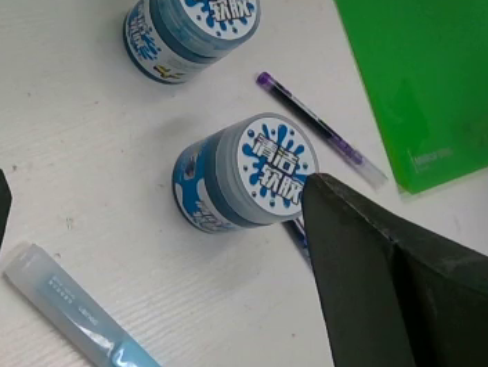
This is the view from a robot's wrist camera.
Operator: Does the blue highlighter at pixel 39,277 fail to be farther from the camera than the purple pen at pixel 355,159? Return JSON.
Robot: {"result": "yes"}
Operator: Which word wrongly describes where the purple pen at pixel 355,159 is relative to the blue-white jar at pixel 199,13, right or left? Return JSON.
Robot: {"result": "left"}
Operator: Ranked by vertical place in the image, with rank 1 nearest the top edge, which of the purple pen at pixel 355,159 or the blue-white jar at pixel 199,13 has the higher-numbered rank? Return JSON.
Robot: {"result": "the purple pen"}
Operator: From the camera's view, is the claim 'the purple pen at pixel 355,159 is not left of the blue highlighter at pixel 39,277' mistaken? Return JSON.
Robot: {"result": "no"}
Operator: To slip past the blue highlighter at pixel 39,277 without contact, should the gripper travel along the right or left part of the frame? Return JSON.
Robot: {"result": "right"}
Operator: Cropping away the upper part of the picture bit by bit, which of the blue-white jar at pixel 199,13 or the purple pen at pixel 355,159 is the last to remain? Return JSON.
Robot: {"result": "the purple pen"}
